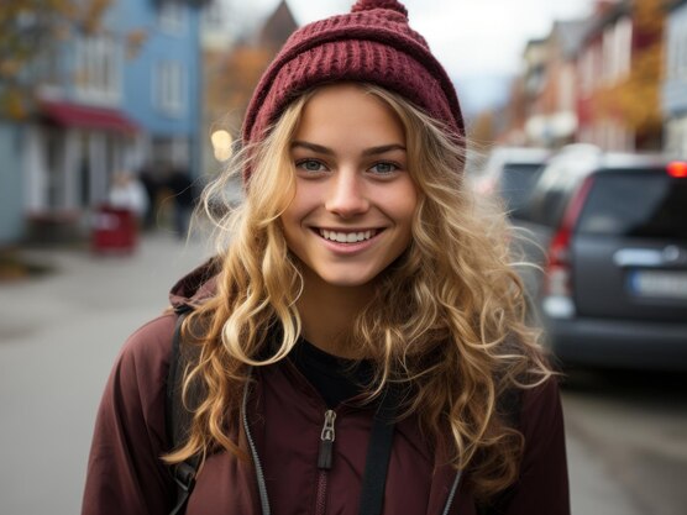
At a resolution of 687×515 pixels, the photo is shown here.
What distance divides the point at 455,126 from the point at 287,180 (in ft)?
1.40

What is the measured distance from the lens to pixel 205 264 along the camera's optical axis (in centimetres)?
221

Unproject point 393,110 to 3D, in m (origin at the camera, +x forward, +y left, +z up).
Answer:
(1.93, -0.11, 0.32)

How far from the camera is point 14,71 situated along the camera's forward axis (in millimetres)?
14751

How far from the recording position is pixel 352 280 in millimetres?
1958

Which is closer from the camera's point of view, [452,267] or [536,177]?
[452,267]

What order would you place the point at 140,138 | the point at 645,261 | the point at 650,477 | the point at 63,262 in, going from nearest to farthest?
1. the point at 650,477
2. the point at 645,261
3. the point at 63,262
4. the point at 140,138

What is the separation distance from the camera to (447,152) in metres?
2.01

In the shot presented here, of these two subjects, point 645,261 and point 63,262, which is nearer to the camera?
point 645,261

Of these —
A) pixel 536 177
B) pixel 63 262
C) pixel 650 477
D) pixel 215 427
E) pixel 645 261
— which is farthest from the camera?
pixel 63 262

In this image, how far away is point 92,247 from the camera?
66.2 ft

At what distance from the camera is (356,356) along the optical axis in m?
2.04

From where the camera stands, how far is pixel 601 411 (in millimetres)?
6975

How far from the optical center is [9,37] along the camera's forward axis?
14244 millimetres

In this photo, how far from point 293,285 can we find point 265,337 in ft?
0.48

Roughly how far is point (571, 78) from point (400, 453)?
187 ft

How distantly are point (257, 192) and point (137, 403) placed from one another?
0.53 m

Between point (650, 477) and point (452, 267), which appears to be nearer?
point (452, 267)

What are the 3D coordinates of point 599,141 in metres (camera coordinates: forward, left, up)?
(43.46, -12.49, 5.66)

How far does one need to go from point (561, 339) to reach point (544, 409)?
524 centimetres

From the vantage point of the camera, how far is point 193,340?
1921mm

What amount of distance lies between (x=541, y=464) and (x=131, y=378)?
933mm

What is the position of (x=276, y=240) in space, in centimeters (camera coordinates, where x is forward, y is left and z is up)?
(202, 15, 4)
